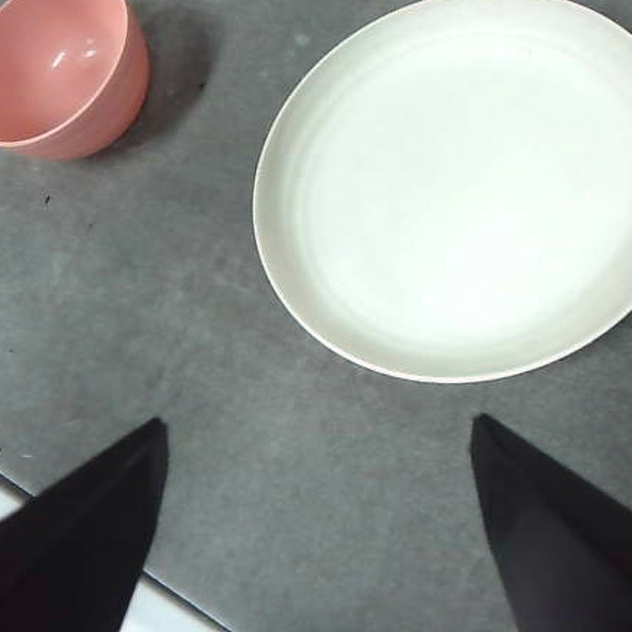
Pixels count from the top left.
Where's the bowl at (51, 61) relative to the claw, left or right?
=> left
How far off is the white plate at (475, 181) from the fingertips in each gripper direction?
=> right: 77 millimetres, up: 1 millimetre and forward: 215 millimetres
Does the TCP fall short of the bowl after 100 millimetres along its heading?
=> yes
